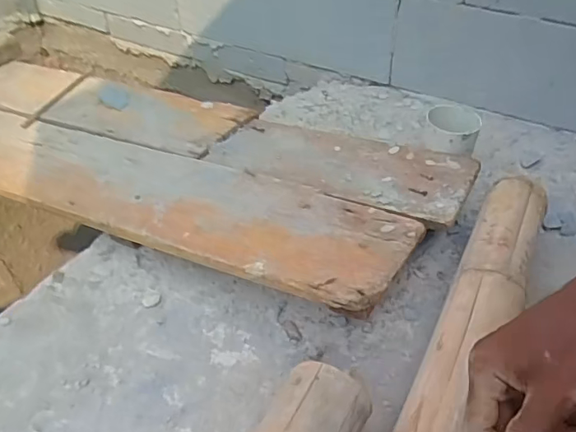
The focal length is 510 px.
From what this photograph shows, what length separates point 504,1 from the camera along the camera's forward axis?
89.9cm

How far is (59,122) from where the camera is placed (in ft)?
3.259

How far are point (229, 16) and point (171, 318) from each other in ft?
2.749

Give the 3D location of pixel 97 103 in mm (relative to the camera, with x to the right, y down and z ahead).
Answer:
(-370, -220, 1021)

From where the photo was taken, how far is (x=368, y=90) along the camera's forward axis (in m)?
1.106

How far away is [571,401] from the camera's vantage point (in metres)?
0.298

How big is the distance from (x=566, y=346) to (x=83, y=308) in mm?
604

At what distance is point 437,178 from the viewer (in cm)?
74.4

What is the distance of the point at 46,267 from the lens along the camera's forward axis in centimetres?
192.3

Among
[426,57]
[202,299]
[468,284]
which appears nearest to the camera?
[468,284]

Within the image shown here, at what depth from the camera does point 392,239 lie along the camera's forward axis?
2.112 ft

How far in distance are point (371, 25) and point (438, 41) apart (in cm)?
17.9

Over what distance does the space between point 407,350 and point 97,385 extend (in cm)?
37.8

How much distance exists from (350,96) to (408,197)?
447 mm

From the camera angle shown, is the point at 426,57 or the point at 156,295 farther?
the point at 426,57

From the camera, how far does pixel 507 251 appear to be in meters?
0.603

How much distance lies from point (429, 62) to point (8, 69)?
930 millimetres

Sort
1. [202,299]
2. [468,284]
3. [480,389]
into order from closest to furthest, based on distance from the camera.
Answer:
[480,389], [468,284], [202,299]

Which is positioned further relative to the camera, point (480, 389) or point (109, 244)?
point (109, 244)

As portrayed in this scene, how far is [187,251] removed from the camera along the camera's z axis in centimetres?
67.2

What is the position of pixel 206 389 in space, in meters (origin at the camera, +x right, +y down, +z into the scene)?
(-0.096, 0.206, 0.612)

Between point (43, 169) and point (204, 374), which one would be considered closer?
point (204, 374)

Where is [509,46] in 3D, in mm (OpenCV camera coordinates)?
(414, -317, 921)
